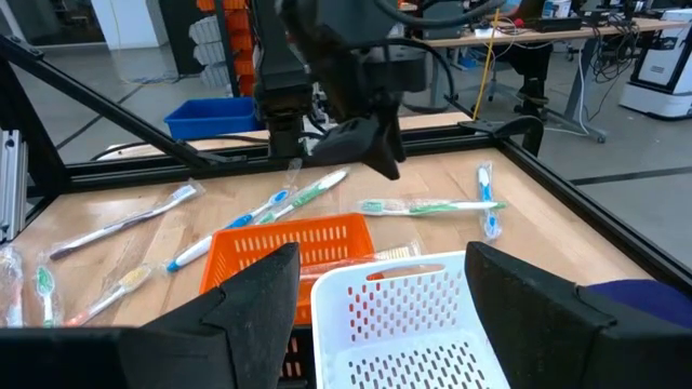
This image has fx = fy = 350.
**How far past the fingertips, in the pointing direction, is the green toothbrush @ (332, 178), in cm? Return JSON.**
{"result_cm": 40.9}

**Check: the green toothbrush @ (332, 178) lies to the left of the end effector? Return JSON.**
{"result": true}

